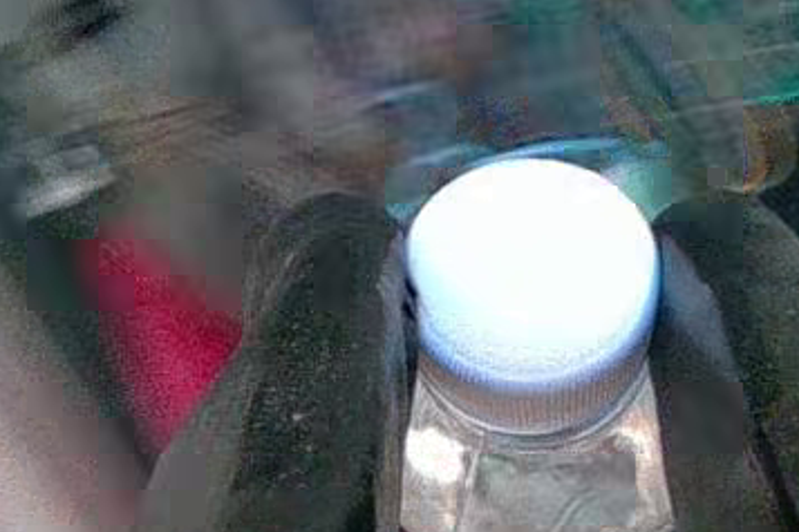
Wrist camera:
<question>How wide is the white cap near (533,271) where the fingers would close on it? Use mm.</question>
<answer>24 mm.</answer>
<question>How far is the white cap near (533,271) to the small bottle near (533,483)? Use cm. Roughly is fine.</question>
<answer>3 cm.</answer>
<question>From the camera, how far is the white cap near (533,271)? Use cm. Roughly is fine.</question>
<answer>9 cm.</answer>
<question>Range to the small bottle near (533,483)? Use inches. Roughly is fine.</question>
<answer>4 in.</answer>
